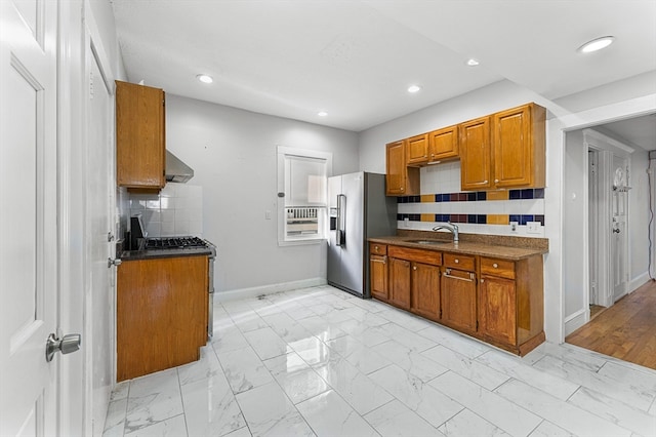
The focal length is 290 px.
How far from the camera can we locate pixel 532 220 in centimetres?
298

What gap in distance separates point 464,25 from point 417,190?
2.56 metres

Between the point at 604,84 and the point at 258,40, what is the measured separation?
304 cm

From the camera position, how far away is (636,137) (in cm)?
430

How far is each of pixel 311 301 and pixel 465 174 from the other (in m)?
2.57

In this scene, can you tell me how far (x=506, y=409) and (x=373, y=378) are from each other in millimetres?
882

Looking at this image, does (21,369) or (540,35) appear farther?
(540,35)

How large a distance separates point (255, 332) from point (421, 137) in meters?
3.12

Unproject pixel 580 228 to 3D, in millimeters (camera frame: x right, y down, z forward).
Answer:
(2753, 106, 3164)

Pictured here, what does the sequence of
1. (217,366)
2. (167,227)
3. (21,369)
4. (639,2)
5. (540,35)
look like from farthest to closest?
1. (167,227)
2. (217,366)
3. (540,35)
4. (639,2)
5. (21,369)

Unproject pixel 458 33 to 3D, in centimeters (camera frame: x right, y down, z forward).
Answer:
(86, -122, 191)

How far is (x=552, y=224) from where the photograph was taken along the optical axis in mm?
2828

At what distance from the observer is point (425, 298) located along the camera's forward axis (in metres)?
3.34

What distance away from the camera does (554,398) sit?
199cm

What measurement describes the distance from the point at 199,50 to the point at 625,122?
486cm

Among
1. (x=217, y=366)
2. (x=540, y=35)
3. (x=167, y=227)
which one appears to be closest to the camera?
(x=540, y=35)

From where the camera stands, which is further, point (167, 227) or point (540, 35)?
point (167, 227)

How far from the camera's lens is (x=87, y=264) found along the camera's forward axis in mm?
1251

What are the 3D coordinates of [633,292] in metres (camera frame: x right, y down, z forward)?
(4.70, 1.14, 4.46)

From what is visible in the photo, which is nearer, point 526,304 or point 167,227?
point 526,304

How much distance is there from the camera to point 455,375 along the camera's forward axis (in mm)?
2266

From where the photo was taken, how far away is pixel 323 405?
76.0 inches

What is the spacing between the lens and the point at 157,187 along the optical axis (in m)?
2.42
